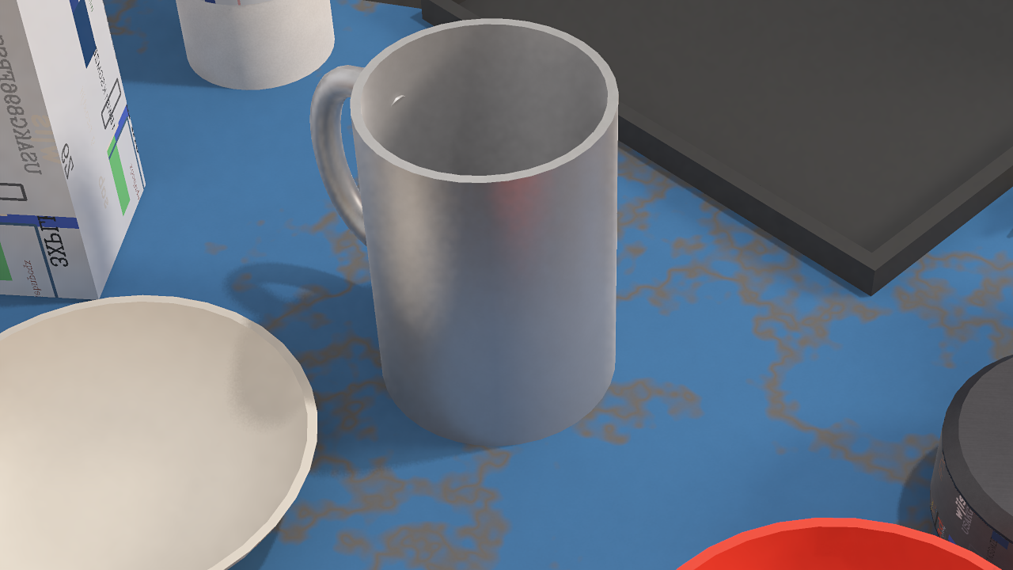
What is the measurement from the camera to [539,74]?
53.2cm

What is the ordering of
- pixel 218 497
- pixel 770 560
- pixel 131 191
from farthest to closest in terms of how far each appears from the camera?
pixel 131 191 → pixel 218 497 → pixel 770 560

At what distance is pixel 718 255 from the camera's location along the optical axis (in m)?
0.60

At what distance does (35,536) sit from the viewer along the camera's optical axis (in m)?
0.52

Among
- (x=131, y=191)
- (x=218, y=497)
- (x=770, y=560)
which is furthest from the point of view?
(x=131, y=191)

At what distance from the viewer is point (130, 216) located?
0.63 metres

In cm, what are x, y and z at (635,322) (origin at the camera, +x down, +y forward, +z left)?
(1.3, 58.2, -4.3)

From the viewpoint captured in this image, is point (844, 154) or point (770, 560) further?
point (844, 154)

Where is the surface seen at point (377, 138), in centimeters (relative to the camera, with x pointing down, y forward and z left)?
(-4.4, 52.4, 3.9)

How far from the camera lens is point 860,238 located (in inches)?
23.78

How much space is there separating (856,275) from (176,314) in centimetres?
22.7

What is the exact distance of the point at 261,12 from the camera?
25.96 inches

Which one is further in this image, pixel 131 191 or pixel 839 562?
pixel 131 191

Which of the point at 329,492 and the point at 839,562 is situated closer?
the point at 839,562

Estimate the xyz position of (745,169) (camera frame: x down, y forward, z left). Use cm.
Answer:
(-4.2, 63.3, -8.7)

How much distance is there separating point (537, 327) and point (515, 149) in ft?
0.23

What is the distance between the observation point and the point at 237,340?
1.815 ft

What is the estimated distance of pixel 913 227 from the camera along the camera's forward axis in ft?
1.95

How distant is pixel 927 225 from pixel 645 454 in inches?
5.34

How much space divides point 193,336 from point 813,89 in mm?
260

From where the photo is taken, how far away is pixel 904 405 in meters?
0.55

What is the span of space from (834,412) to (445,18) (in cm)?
24.8

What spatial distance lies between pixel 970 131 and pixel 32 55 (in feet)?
1.11
